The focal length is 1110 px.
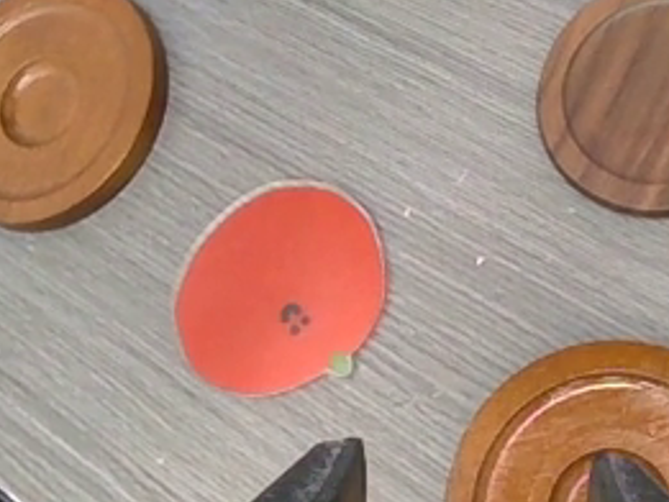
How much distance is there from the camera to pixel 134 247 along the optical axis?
455 millimetres

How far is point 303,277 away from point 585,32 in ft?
0.45

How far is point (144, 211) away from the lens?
45.9cm

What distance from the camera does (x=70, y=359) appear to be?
0.45 meters

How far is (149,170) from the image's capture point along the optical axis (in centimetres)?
46.4

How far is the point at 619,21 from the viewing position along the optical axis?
1.283 feet

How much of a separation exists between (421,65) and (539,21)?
1.86 inches

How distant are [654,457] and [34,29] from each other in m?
0.32

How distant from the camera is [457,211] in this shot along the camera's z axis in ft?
1.32

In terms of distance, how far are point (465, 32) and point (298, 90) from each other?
0.07 m

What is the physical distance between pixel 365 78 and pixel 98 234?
0.12 metres

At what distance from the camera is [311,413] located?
0.40 metres

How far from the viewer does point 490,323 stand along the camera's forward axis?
0.38 m

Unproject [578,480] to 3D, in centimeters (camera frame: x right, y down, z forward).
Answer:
(7.9, 7.4, 34.8)

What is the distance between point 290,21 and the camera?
1.499 ft

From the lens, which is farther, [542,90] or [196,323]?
[196,323]

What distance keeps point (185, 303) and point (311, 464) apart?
30.6 centimetres

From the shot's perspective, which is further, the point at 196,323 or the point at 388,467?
the point at 196,323

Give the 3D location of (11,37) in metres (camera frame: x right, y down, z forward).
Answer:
(-0.134, -0.089, 0.503)

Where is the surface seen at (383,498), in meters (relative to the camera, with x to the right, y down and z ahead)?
(0.018, 0.086, 0.380)
